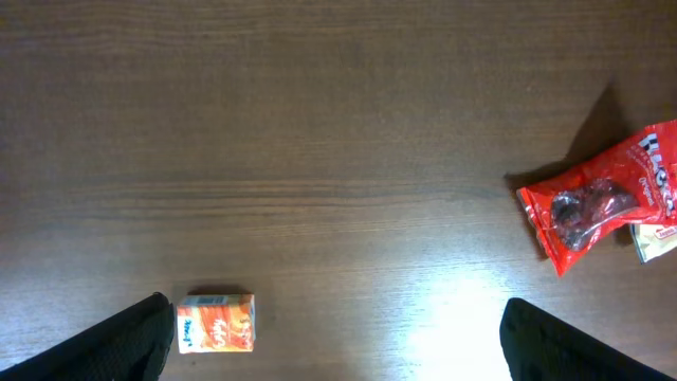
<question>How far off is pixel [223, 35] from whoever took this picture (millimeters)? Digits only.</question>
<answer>330</answer>
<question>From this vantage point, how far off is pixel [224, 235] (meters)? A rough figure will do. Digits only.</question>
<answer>0.36</answer>
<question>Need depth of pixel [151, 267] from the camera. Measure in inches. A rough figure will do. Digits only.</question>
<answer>14</answer>
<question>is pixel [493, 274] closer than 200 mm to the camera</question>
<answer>No.</answer>
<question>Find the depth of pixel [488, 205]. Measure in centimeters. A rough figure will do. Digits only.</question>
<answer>38</answer>
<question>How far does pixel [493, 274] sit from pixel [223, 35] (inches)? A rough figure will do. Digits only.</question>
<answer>15</answer>
